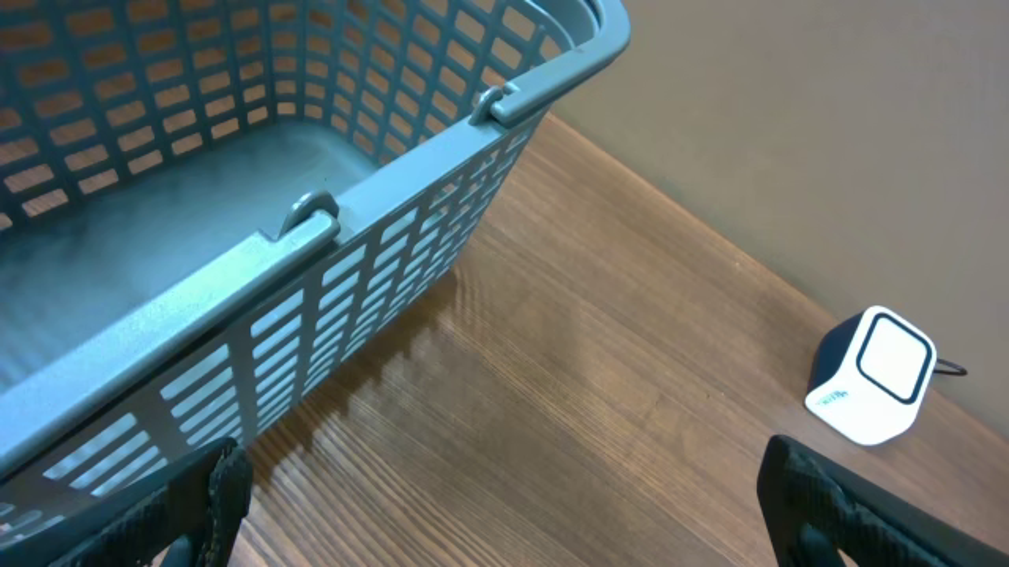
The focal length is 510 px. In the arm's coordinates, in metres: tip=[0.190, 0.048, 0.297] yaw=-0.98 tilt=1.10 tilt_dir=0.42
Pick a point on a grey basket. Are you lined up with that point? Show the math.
Grey basket: pixel (180, 322)
Spot straight below the gripper: below the picture
Error right in the picture ≈ -0.072 m
Error up in the picture ≈ 0.038 m
Picture right, in the arm's axes = (cos(yaw), sin(yaw)) = (cos(-0.98), sin(-0.98)) = (0.557, -0.830)
Picture up, in the arm's axes = (-sin(yaw), cos(yaw)) = (0.830, 0.557)
Move = error right × picture right + error up × picture up = -0.072 × (0.557, -0.830) + 0.038 × (0.830, 0.557) = (-0.009, 0.081) m
New position = tip + move = (0.190, 0.048) + (-0.009, 0.081) = (0.181, 0.129) m
Length of the move = √((-0.009)² + 0.081²) = 0.081 m
Lined up (within 0.02 m)? 0.081 ≥ 0.02, so no
